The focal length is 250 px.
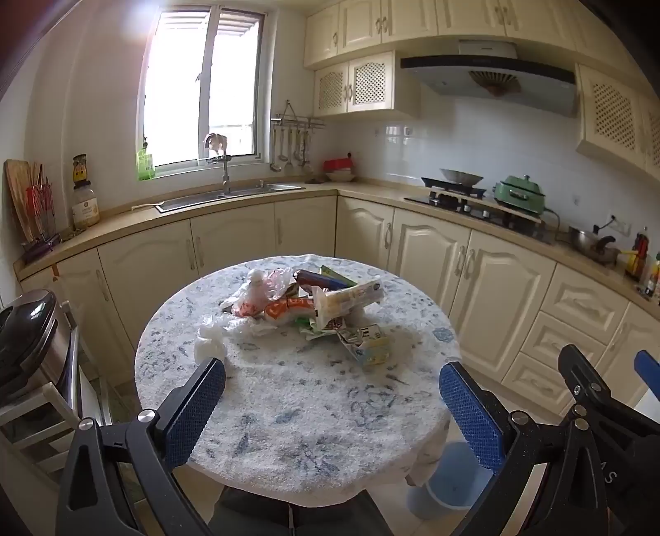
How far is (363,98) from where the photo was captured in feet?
4.300

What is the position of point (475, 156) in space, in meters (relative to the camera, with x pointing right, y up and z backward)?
(0.894, 0.819, -1.236)

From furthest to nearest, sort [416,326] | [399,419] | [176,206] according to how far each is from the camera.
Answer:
[176,206] > [416,326] > [399,419]

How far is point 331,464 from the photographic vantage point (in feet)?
0.694

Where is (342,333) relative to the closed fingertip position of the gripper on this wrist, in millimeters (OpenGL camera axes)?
(17, -27, -222)

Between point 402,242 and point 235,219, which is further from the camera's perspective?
point 402,242

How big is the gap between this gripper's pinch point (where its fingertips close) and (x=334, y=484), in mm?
163

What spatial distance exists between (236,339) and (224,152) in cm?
131.2

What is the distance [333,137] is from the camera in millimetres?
1864

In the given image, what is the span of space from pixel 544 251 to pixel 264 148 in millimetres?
1792

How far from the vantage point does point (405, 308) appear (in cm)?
47.1

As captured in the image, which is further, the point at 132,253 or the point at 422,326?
the point at 132,253

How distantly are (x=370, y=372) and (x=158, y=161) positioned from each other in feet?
5.559

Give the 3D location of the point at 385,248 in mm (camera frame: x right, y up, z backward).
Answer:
(285, 216, -1312)

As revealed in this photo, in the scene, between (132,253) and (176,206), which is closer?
(132,253)

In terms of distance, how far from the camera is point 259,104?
1.448m

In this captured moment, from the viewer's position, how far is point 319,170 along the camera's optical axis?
191.8 cm

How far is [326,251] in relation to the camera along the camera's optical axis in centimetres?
153.3

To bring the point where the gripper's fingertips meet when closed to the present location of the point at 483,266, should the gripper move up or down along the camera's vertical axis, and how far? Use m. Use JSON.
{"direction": "up", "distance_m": 0.131}

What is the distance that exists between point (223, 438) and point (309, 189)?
4.274ft

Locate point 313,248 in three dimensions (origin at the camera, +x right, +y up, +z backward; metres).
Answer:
(-0.098, 0.236, -1.453)

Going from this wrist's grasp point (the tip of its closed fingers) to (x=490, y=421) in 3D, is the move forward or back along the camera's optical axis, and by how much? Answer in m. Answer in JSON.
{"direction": "back", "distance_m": 0.062}

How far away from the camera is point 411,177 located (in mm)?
1635

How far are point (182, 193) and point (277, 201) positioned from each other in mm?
670

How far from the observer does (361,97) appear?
4.321 feet

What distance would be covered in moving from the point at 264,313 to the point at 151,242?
76.9cm

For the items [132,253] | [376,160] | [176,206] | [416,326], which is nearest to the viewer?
[416,326]
